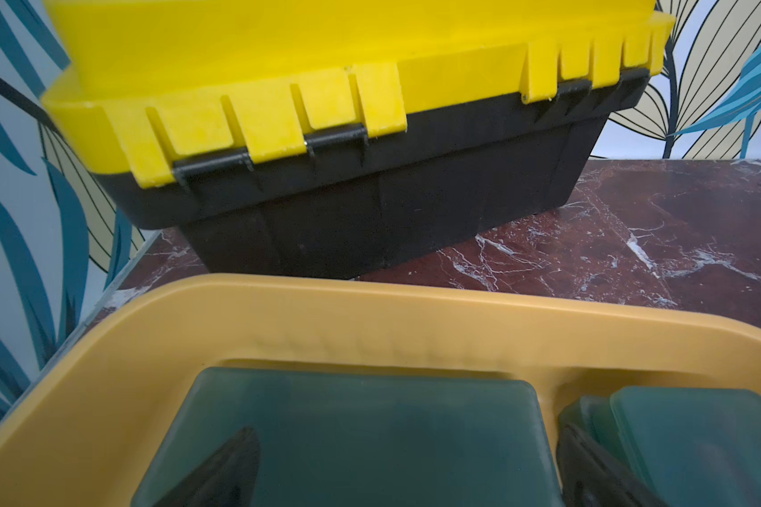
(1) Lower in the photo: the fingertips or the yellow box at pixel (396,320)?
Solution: The fingertips
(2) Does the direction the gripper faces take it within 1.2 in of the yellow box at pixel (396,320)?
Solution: Yes
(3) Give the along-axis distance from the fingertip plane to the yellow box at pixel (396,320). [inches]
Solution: ~3.0 in
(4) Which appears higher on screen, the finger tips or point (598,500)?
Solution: The finger tips
